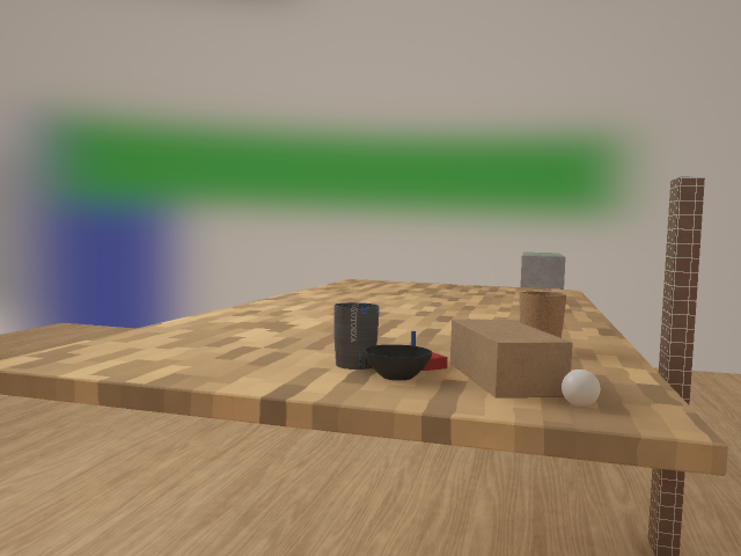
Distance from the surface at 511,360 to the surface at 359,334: 21.0 cm
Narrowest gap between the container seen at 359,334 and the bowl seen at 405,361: 1.0 cm
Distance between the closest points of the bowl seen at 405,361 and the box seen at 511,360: 4.8 cm
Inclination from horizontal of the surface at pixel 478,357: 90 deg
